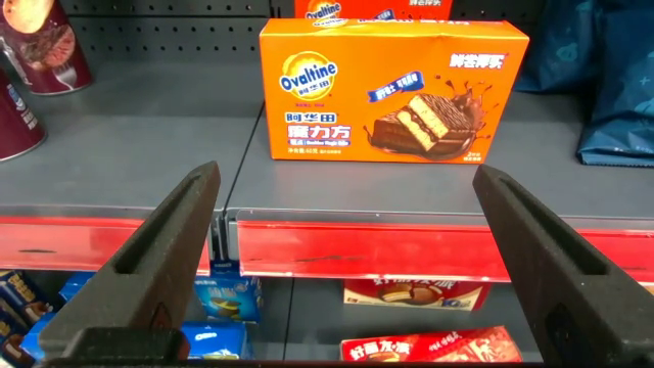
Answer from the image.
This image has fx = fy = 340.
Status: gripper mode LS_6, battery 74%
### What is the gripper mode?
LS_6

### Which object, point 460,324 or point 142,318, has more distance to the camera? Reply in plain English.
Given point 460,324 and point 142,318, the farther one from the lens is point 460,324.

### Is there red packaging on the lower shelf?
Yes, there is.

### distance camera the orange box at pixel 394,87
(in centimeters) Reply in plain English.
In this image, the depth of the orange box at pixel 394,87 is roughly 23.7 cm.

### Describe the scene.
A gripper with two dark fingers faces a grey store shelf with a red front edge. An orange Ovaltine box stands on the upper shelf, with dark red containers to the left and blue bags to the right. Blue and red snack packages sit on the shelf below.

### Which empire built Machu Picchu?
The Inca Empire

